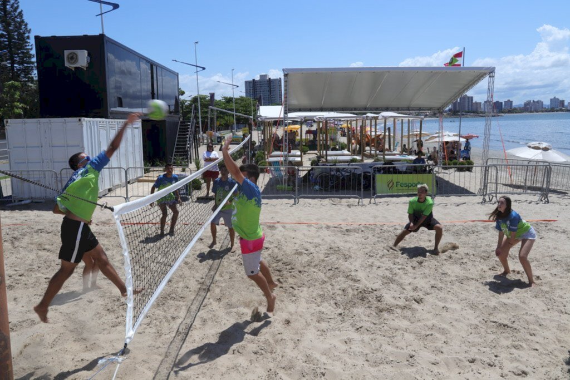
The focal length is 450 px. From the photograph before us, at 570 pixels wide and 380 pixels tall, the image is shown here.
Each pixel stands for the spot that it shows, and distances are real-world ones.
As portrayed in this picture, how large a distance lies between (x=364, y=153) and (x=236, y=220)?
71.0 ft

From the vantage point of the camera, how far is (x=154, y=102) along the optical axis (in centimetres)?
498

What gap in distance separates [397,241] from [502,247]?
1.74 meters

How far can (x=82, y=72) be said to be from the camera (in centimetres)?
1491

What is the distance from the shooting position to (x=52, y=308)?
5.05 m

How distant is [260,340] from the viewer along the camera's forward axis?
4504mm

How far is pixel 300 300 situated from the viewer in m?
5.49

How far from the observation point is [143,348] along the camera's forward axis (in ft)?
14.1

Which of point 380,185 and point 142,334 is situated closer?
point 142,334

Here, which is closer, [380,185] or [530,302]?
[530,302]

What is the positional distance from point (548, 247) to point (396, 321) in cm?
405

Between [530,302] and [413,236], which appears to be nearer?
[530,302]

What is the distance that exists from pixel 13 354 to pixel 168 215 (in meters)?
5.32

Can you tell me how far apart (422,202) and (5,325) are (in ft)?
20.3

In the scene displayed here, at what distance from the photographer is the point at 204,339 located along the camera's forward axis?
4520 millimetres

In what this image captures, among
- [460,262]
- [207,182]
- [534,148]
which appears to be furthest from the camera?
[534,148]

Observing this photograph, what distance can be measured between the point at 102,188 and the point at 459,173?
39.7 feet

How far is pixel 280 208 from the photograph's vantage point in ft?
36.4

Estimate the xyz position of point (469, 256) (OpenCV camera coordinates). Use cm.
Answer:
(290, 105, 707)

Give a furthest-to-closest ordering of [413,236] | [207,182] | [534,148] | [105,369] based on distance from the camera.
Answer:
[534,148] > [207,182] > [413,236] > [105,369]

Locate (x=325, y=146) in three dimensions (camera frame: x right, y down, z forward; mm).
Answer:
(2000, -2150, 22016)

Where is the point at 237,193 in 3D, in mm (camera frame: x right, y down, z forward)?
(-505, 41, 4777)

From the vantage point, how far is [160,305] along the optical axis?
17.3 feet
